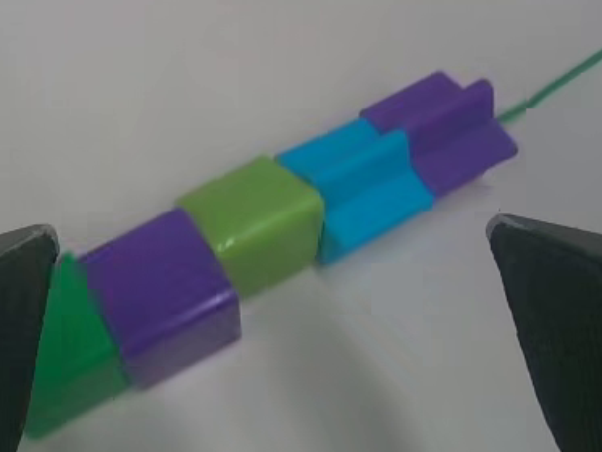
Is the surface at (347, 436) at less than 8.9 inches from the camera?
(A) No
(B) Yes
(B)
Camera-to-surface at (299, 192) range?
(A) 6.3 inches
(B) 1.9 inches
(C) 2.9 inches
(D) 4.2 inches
(A)
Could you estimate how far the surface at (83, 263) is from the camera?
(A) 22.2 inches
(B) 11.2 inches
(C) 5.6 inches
(C)
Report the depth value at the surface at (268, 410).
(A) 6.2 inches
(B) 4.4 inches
(A)
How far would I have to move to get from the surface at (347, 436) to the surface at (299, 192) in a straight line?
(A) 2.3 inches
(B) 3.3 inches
(A)
